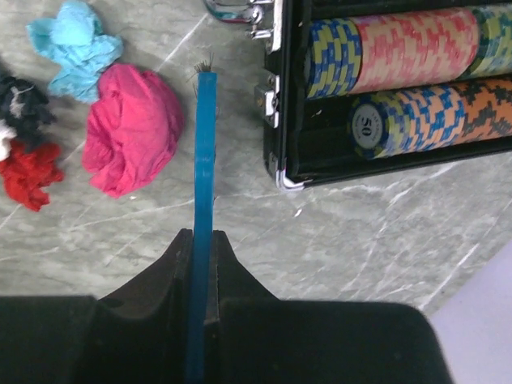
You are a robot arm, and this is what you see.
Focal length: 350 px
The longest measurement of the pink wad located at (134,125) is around 72 mm.
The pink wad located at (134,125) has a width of 51 mm.
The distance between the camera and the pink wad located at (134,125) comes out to 180 mm.
